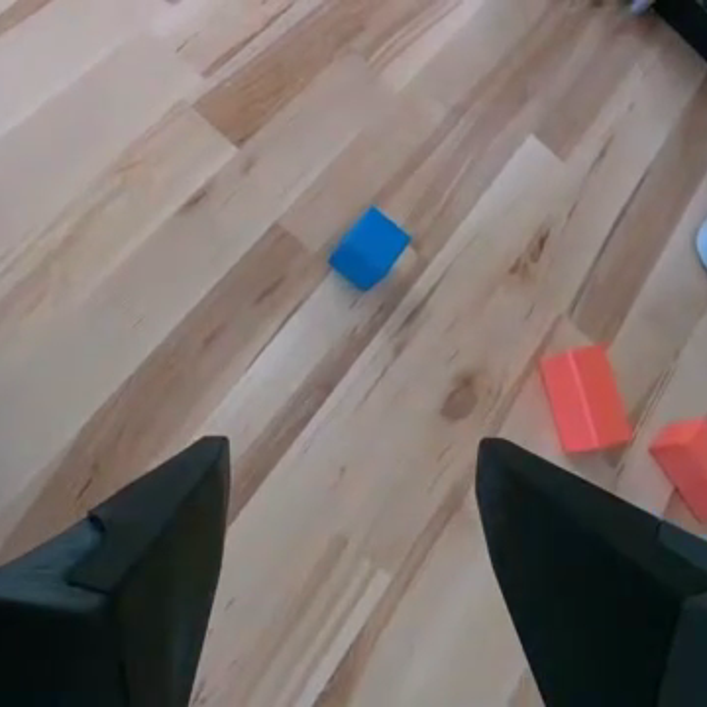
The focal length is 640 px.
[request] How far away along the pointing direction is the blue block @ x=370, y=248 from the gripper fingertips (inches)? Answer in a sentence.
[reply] Measured along the approach axis, the fingertips are short of the blue block @ x=370, y=248 by 10.1 in.
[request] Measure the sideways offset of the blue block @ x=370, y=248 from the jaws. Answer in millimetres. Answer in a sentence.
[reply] The sideways correction needed to align the end effector with the blue block @ x=370, y=248 is 24 mm right.
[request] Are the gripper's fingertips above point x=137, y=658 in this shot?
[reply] Yes.
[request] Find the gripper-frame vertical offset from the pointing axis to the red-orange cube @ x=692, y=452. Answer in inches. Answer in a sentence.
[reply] The gripper's vertical error to the red-orange cube @ x=692, y=452, expressed in its own frame, is 5.2 in down.
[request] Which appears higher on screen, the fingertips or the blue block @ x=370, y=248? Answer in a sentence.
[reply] In the picture, the blue block @ x=370, y=248 appears higher than the fingertips.
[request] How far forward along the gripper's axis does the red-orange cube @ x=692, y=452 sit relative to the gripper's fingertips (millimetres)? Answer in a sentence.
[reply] The fingertips would come level with the red-orange cube @ x=692, y=452 after a forward move of 252 mm.
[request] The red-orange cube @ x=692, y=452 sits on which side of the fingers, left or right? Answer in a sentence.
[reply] Compared with the jaws, the red-orange cube @ x=692, y=452 is off to the right.
